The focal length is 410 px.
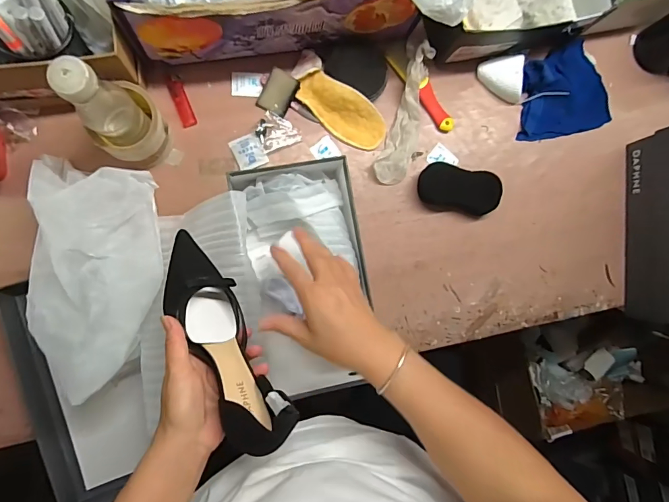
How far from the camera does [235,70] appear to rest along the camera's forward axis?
623 mm

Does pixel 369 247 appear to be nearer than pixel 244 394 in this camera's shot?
No

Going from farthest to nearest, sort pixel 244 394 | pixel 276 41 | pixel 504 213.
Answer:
pixel 504 213, pixel 276 41, pixel 244 394

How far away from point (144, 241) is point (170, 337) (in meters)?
0.168

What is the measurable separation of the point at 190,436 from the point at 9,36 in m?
0.466

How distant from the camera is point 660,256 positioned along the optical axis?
0.635 meters

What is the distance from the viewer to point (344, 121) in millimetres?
624

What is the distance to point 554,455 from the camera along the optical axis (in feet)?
4.978

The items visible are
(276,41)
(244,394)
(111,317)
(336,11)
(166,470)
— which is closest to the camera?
(166,470)

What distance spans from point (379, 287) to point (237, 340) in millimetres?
247

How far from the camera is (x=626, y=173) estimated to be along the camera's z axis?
698mm

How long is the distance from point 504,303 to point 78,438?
631mm

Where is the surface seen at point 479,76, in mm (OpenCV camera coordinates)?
(233, -279, 664)

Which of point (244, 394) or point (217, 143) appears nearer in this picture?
point (244, 394)

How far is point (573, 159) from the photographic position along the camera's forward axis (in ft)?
2.279

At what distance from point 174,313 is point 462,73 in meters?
0.566

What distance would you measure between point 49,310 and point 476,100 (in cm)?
66.6

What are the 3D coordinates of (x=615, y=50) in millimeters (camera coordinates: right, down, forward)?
(477, -340, 705)

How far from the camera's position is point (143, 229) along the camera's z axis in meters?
0.513

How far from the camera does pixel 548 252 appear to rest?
68.0cm

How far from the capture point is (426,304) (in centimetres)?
64.1

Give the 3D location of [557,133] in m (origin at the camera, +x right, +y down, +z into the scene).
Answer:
(0.372, -0.195, 0.691)

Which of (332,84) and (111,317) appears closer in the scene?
(111,317)
